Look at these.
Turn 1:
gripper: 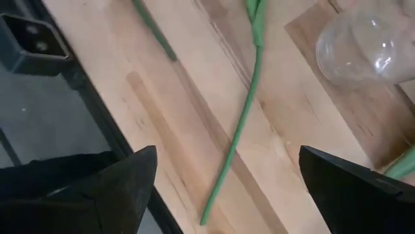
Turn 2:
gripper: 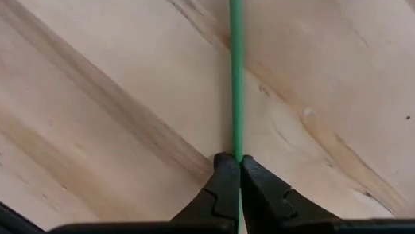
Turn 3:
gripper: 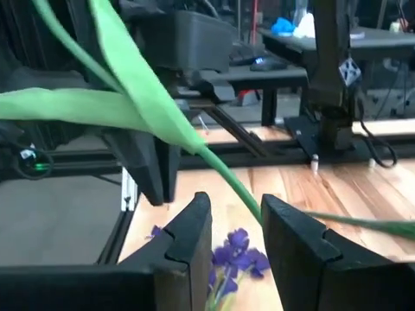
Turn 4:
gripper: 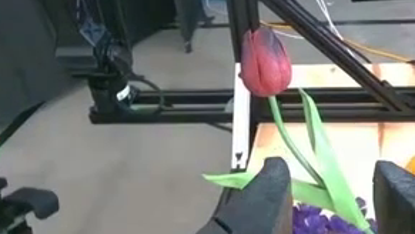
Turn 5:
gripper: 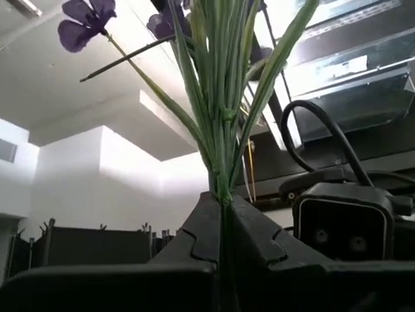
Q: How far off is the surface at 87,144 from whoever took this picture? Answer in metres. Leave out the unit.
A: 3.202
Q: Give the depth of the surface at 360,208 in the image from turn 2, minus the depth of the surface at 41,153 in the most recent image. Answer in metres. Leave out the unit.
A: -3.322
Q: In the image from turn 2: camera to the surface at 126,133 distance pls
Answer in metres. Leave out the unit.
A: 0.110
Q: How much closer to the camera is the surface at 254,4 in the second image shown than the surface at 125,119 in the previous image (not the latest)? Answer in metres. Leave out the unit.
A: 0.704
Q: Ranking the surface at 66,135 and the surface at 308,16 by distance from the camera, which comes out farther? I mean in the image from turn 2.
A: surface at 66,135
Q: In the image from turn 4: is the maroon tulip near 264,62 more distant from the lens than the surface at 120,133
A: no
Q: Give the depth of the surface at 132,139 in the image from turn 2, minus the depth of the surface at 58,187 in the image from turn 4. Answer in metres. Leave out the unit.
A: -1.891
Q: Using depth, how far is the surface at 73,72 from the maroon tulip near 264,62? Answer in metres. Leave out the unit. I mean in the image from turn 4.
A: 0.492
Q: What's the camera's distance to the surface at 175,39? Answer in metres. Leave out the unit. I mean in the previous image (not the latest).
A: 2.973
